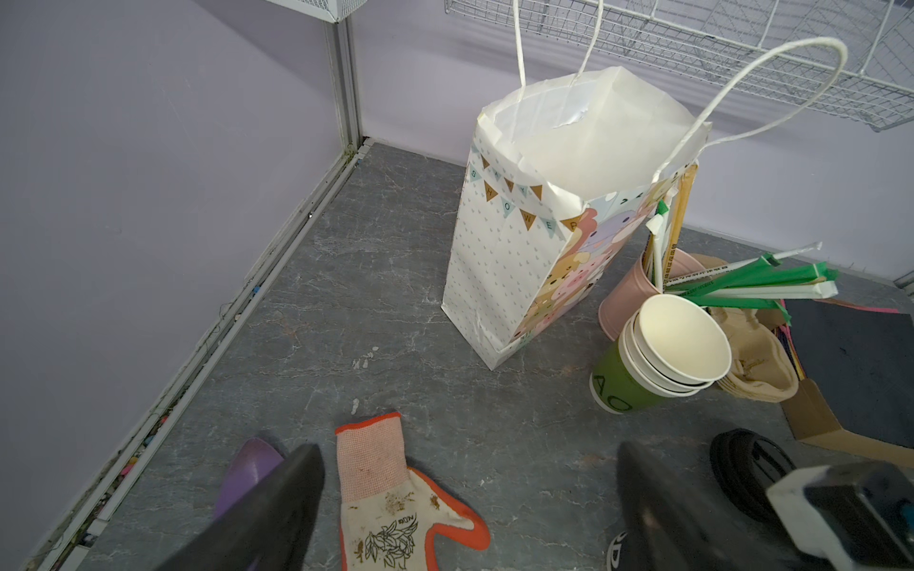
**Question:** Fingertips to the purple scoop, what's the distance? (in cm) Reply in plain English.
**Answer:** It measures 31.7 cm.

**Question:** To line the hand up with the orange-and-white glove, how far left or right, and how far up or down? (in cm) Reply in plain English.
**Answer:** Needs 6.2 cm to the left and 23.2 cm down to point at the orange-and-white glove.

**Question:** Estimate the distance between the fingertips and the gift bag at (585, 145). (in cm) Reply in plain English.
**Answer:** Something like 40.5 cm.

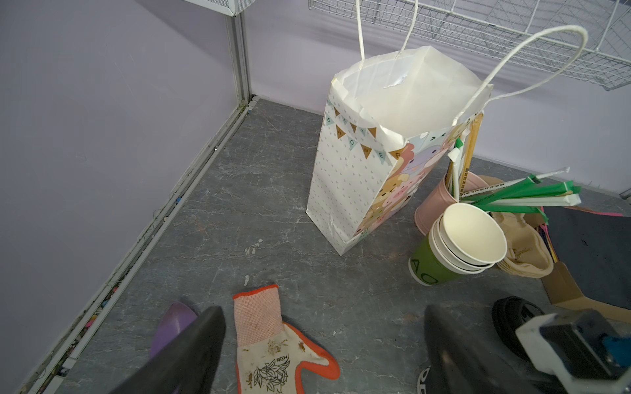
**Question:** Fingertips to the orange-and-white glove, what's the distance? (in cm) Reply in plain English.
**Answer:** It measures 26.6 cm.

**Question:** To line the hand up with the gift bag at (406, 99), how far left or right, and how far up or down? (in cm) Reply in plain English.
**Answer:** Needs 15.9 cm to the right and 5.0 cm up to point at the gift bag.

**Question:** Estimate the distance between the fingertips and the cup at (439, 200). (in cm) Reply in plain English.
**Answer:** Something like 38.7 cm.

